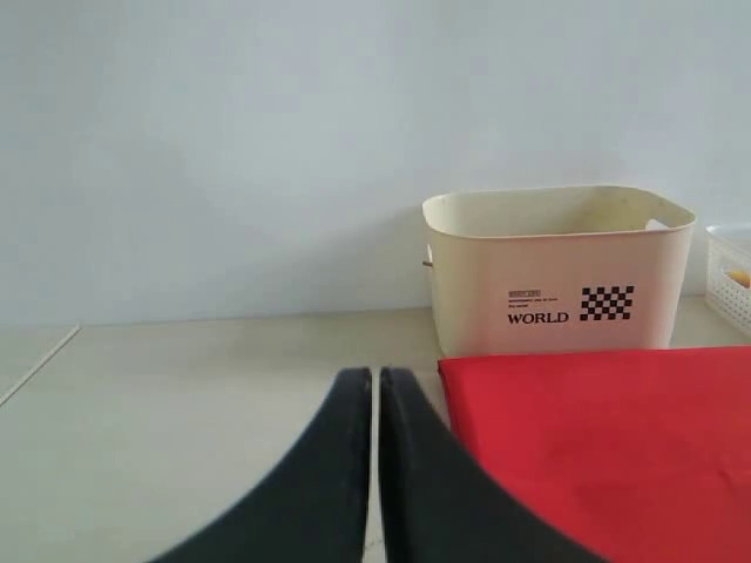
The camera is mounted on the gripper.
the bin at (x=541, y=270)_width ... 24 cm
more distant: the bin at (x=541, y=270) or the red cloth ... the bin
